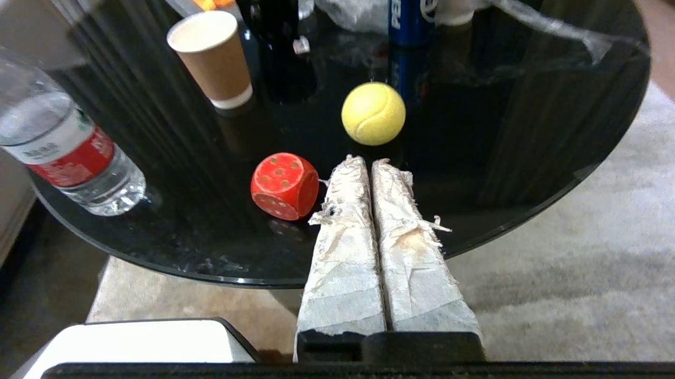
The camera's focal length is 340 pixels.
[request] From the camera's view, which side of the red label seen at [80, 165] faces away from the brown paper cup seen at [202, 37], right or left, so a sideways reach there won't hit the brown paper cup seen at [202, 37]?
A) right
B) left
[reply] B
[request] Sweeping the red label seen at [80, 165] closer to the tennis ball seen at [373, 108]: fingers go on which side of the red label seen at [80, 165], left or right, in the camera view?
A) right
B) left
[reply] B
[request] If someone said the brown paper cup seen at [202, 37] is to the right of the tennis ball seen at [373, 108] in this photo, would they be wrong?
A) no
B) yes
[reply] B
